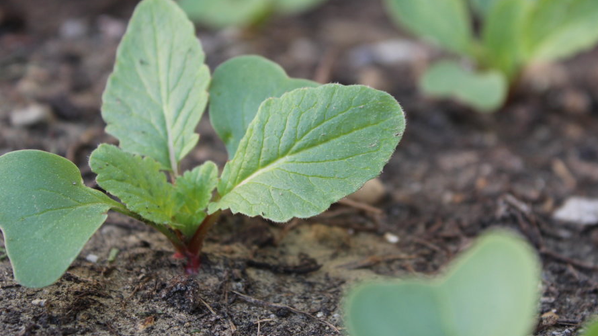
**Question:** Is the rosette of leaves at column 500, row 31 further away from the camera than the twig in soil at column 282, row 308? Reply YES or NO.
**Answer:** YES

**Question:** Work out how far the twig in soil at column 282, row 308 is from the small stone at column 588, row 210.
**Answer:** 8.9 cm

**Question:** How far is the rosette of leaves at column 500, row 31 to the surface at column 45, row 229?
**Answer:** 16.2 cm

